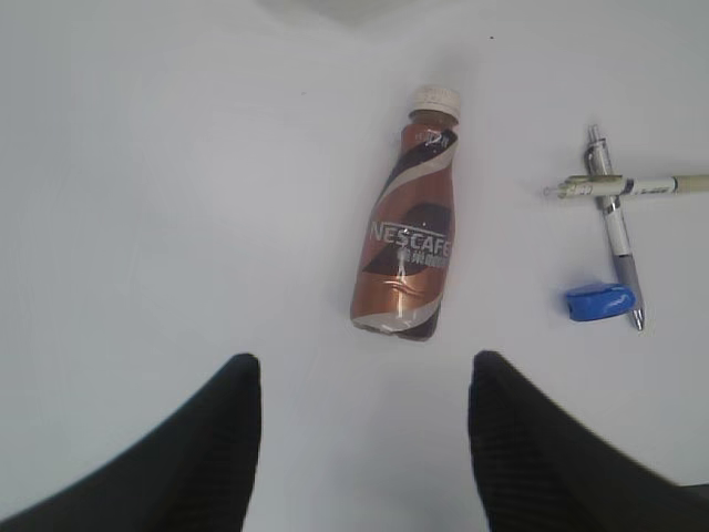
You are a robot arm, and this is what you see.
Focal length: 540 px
Please tell me the depth of the spot at pixel (146, 399) as seen from the camera.
[a] 386 millimetres
[b] 730 millimetres
[c] 1381 millimetres
[d] 2611 millimetres
Answer: [a] 386 millimetres
How much distance separates the camera from the blue sharpener located at (602, 302)?
[a] 584 millimetres
[b] 358 millimetres
[c] 952 millimetres
Answer: [b] 358 millimetres
Estimate how far from the lens the spot at pixel (9, 276) is.
[a] 204 millimetres
[b] 108 millimetres
[c] 57 millimetres
[d] 387 millimetres
Answer: [d] 387 millimetres
Who is nearer to the camera, the spot at pixel (27, 463) or the spot at pixel (168, 498)?
[a] the spot at pixel (27, 463)
[b] the spot at pixel (168, 498)
Answer: [b] the spot at pixel (168, 498)
In this picture, how far from the camera is the spot at pixel (304, 512)?
[a] 594 millimetres
[b] 386 millimetres
[c] 915 millimetres
Answer: [b] 386 millimetres
Is the spot at pixel (595, 111) less than 160 millimetres away from where the picture was taken?
[a] No
[b] Yes
Answer: [a] No
